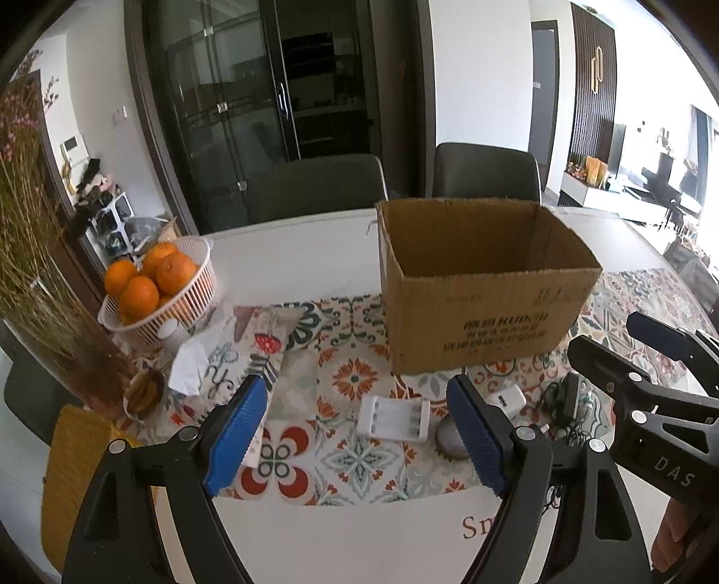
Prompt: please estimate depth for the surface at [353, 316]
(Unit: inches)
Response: about 15.6in

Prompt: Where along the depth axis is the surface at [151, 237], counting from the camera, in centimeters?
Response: about 126.4cm

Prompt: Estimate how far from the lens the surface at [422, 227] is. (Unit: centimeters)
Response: about 33.3cm

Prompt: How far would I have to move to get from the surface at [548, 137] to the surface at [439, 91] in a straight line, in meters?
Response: about 2.513m

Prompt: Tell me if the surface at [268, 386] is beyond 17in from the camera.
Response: no

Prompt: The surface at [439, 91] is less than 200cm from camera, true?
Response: yes

